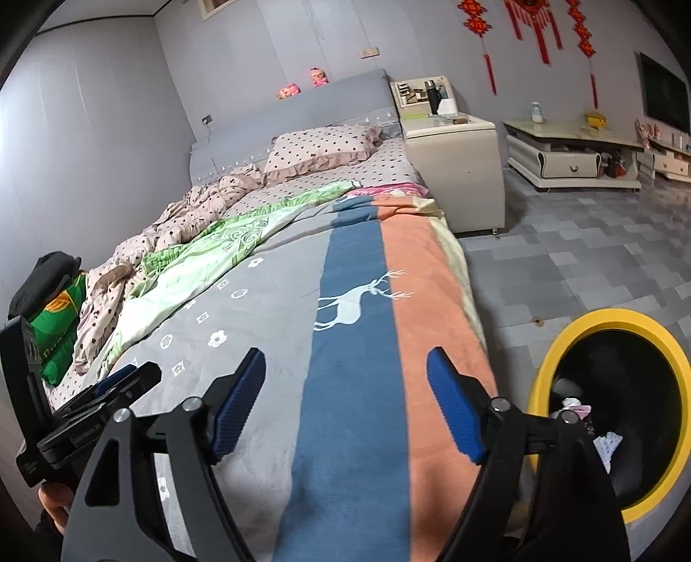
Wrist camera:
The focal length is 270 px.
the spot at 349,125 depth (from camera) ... 1687 mm
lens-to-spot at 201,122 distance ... 2110 mm
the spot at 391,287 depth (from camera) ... 428 mm
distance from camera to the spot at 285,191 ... 1427 mm
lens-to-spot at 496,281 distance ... 1035 mm
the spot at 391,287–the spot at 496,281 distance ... 839 mm
